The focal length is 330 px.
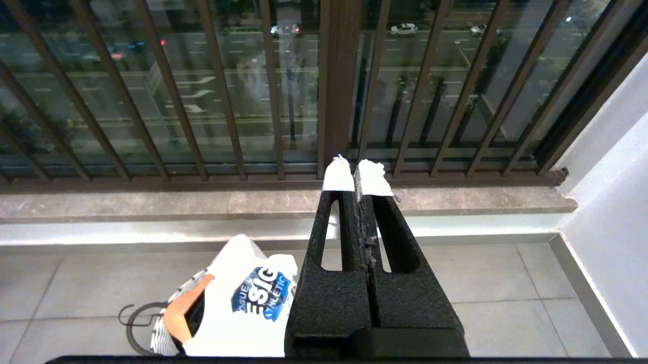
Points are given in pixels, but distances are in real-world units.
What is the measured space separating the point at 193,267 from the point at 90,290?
1.162ft

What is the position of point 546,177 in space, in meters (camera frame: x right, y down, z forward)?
(0.731, -0.002, 1.095)

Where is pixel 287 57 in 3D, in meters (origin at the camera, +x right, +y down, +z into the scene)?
(-0.096, -0.295, 0.800)

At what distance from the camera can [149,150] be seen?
980 mm

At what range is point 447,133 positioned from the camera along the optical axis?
94.2 cm

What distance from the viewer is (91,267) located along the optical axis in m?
1.21

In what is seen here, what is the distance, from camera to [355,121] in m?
0.95

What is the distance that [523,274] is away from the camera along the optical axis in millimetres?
1215

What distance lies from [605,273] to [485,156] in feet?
1.83

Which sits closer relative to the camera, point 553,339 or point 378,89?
point 378,89

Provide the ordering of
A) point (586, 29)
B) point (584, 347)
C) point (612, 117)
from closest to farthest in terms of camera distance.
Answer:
point (586, 29) < point (612, 117) < point (584, 347)

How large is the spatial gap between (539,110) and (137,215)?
124.6 centimetres

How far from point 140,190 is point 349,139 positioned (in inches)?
28.02

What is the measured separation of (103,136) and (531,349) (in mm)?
1468

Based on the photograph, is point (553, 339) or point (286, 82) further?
point (553, 339)

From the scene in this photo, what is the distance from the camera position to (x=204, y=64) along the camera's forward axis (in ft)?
2.63

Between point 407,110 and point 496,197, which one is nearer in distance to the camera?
point 407,110

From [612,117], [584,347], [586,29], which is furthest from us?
[584,347]

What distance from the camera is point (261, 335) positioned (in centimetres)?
69.8

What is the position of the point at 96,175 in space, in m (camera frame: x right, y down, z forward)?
(-0.751, -0.010, 1.069)

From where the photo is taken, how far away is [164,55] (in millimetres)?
766

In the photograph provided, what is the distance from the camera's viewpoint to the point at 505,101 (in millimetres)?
859

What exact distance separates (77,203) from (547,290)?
164.3 centimetres
